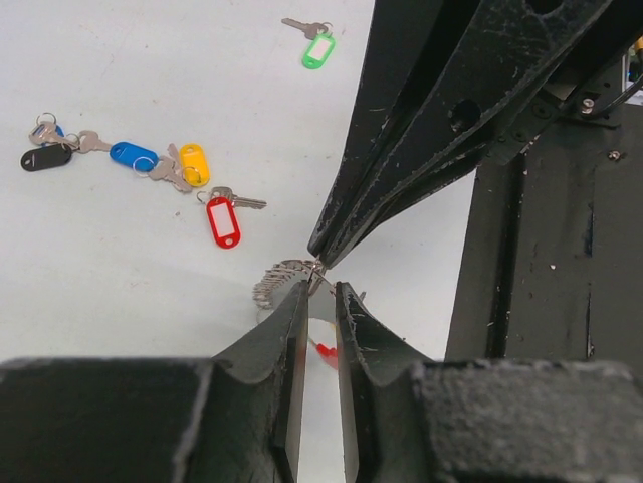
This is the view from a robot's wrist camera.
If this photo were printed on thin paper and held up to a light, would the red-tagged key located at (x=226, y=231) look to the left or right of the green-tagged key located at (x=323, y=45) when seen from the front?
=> left
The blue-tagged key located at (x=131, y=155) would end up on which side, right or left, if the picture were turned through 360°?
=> left
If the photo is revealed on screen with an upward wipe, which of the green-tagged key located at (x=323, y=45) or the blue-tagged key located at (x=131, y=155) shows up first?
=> the blue-tagged key
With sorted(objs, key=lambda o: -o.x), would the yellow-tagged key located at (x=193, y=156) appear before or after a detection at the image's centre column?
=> after
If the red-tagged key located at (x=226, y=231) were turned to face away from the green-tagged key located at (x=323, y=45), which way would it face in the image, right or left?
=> left
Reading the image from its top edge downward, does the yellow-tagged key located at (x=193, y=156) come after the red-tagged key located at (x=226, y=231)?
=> no
